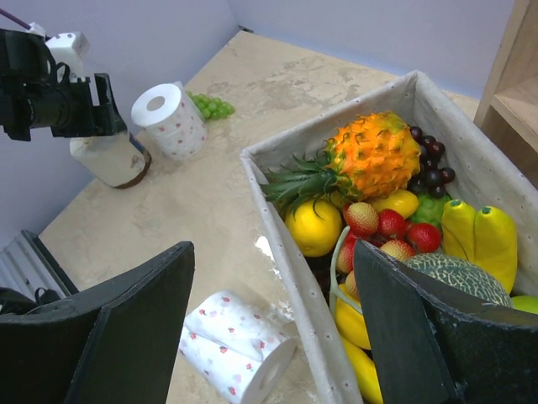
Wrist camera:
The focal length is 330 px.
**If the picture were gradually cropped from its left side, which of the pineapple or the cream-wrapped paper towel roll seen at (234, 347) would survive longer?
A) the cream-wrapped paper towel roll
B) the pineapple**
B

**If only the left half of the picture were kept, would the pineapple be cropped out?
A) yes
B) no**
A

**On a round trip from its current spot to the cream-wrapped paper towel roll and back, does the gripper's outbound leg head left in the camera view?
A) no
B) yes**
B

